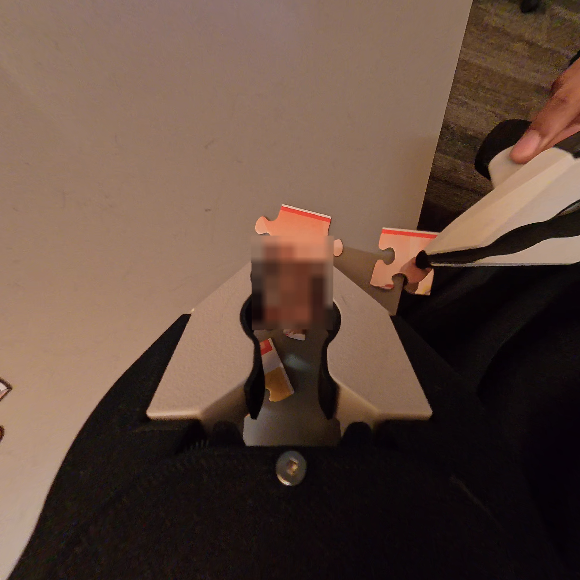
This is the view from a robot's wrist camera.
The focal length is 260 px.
Operator: Depth of pixel 478,113 from the viewer (cm)? Use a full sentence.
Robot: In this image, the depth of pixel 478,113 is roughly 104.9 cm.
Operator: Out of pixel 343,325 and pixel 434,132, which one is the farther away? Use a full sentence.
Robot: As for pixel 343,325 and pixel 434,132, the farther away is pixel 434,132.
Operator: Estimate the camera's range to pixel 156,356. In cm, please. Tell me briefly.
Robot: The range from the camera to pixel 156,356 is 7.9 cm.
Operator: Less than 9.7 cm from the camera: is that where pixel 256,14 is?
Robot: No.
Operator: What is the distance between pixel 336,427 and pixel 478,113, measured point to point (cm)? Use a full sentence.
Robot: The actual distance between pixel 336,427 and pixel 478,113 is close to 142.5 cm.
Operator: What's the distance to pixel 336,427 from the camera position (cm)? Use a full sentence.
Robot: From the look of it, pixel 336,427 is 13.8 cm from the camera.
Operator: how far apart pixel 256,14 and pixel 343,325
In cm, please. Tell me briefly.
Robot: Between pixel 256,14 and pixel 343,325, the distance is 24.0 cm.
Operator: What's the depth to pixel 154,0 (cm)? Tell me briefly.
Robot: Pixel 154,0 is at a depth of 18.8 cm.
